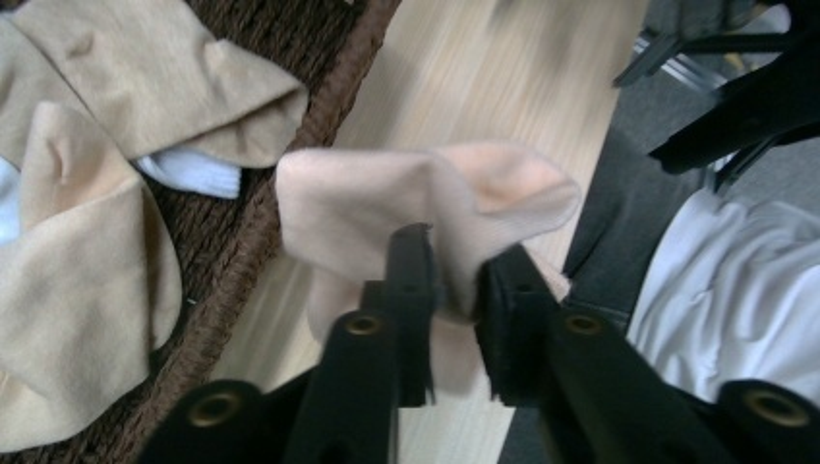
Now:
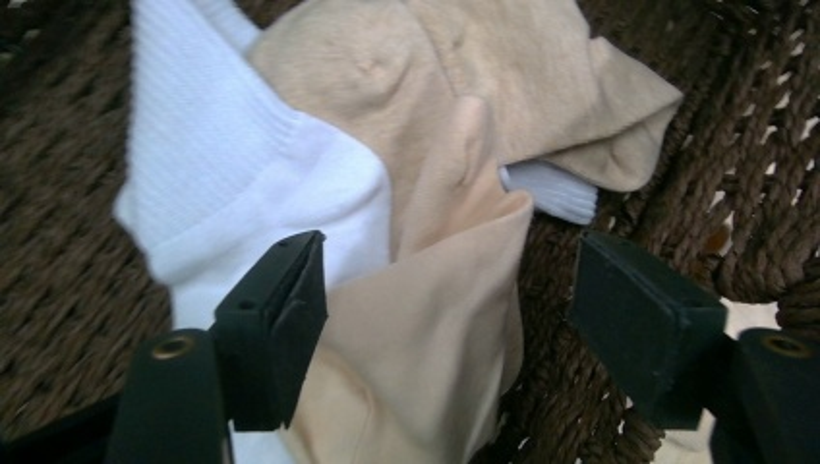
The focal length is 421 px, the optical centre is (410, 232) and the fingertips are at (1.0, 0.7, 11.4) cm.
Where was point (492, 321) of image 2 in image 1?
[123, 285]
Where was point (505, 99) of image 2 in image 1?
[138, 98]
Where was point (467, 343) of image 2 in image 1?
[94, 304]
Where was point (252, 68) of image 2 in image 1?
out of view
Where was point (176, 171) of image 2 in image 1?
out of view
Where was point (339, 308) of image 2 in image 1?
out of view
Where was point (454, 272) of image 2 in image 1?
[48, 249]
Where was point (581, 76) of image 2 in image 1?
[189, 75]
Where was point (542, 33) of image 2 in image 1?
[152, 41]
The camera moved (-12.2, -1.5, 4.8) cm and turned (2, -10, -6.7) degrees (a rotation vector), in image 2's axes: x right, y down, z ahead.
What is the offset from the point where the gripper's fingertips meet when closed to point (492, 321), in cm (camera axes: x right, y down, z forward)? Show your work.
Match in image 1: (123, 285)
Lens distortion: small
Without the rotation = (123, 285) rotated by (-2, 10, 6.7) degrees = (215, 267)
Disparity in x = 215 - 492 = -277 px
Pixels from centre = 215 - 410 = -195 px
Depth = (focal length * move right - pixels from centre * move ahead) / disparity = (421 * (-12.2) - (-195) * 4.8) / (-277) = (-5136.2 - (-936)) / (-277) = -4200.2 / (-277) = 15.2 cm
Right of the camera = (x - centre x) * depth / focal length = (492 - 410) * 15.2 / 421 = 3.0 cm
Down from the camera = (y - centre y) * depth / focal length = (321 - 232) * 15.2 / 421 = 3.2 cm
From the fingertips = (right, down, depth) - fingertips = (3.0, 3.2, 15.2) - (1.0, 0.7, 11.4) = (2.0, 2.5, 3.8) cm
Between the fingers? no
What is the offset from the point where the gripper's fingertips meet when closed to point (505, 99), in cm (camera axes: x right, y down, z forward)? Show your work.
Match in image 1: (138, 98)
Lens distortion: small
Without the rotation = (138, 98) rotated by (-2, 10, 6.7) degrees = (249, 101)
Disparity in x = 249 - 505 = -256 px
Pixels from centre = 249 - 410 = -161 px
Depth = (focal length * move right - pixels from centre * move ahead) / disparity = (421 * (-12.2) - (-161) * 4.8) / (-256) = (-5136.2 - (-772.8)) / (-256) = -4363.4 / (-256) = 17.0 cm
Right of the camera = (x - centre x) * depth / focal length = (505 - 410) * 17.0 / 421 = 3.8 cm
Down from the camera = (y - centre y) * depth / focal length = (99 - 232) * 17.0 / 421 = -5.4 cm
From the fingertips = (right, down, depth) - fingertips = (3.8, -5.4, 17.0) - (1.0, 0.7, 11.4) = (2.8, -6.1, 5.6) cm
Between the fingers? no
